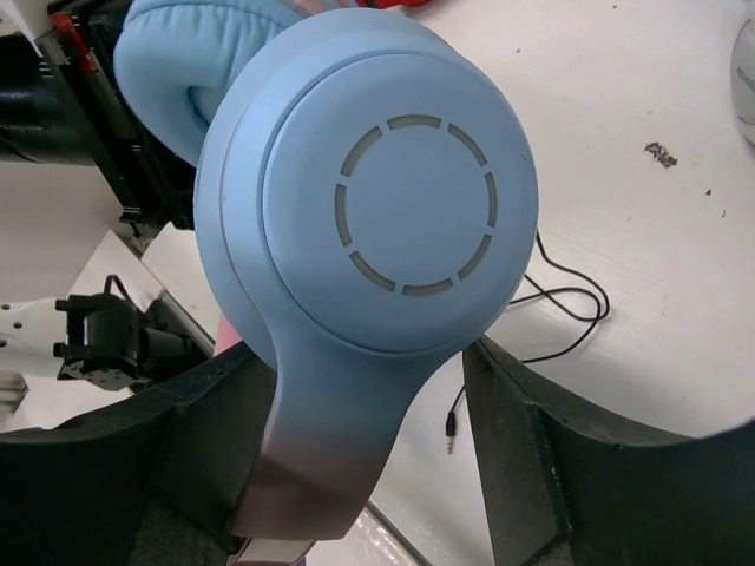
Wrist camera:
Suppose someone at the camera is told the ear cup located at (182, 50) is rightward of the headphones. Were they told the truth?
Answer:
no
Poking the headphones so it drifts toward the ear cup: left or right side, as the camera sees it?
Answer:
right
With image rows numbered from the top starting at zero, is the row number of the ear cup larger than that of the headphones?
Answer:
no
